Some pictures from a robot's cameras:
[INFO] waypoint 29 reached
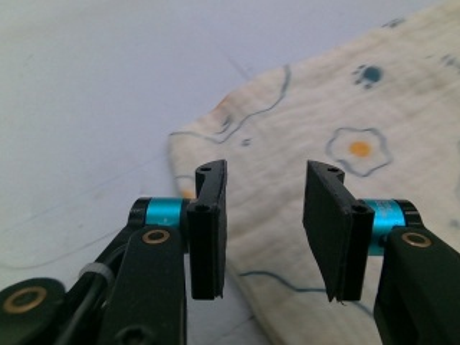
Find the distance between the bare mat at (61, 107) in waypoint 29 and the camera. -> Approximately 17.0cm.
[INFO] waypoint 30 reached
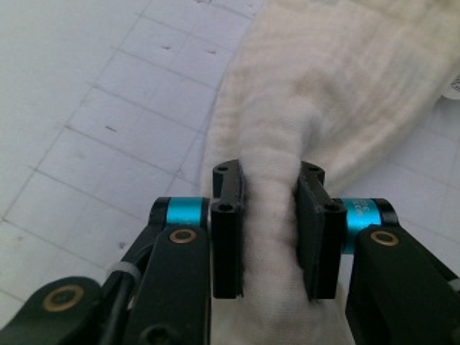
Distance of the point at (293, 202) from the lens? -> That's 8.2cm.
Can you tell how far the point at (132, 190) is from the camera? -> Estimated at 11.5cm.
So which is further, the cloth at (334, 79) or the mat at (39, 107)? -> The more distant is the mat.
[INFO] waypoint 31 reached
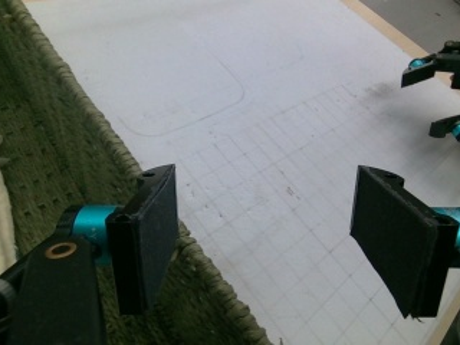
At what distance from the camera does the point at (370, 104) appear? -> 40.8cm from the camera.
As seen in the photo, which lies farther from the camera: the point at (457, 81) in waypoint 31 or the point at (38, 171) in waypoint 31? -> The point at (457, 81) in waypoint 31 sits farther back.
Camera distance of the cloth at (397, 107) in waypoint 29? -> 16.1cm.
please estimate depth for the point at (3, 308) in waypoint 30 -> Roughly 10.2cm from the viewpoint.
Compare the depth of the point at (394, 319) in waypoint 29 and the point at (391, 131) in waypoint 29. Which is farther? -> The point at (391, 131) in waypoint 29 is the more distant one.
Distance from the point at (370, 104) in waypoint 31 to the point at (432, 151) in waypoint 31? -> Just about 9.7cm.
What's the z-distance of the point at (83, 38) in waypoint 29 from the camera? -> 20.4cm from the camera.
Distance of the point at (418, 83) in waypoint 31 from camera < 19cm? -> no
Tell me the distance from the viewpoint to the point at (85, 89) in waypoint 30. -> Maybe 12.7cm.
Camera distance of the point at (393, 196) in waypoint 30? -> Close to 11.6cm.
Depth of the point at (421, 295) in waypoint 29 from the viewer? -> Looks like 5.4cm.
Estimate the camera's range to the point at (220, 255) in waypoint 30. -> Around 7.1cm.
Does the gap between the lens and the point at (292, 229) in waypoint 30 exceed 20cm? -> no
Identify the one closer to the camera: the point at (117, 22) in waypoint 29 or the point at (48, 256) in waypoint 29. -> Closer: the point at (48, 256) in waypoint 29
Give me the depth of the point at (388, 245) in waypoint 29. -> I'd say 7.0cm.
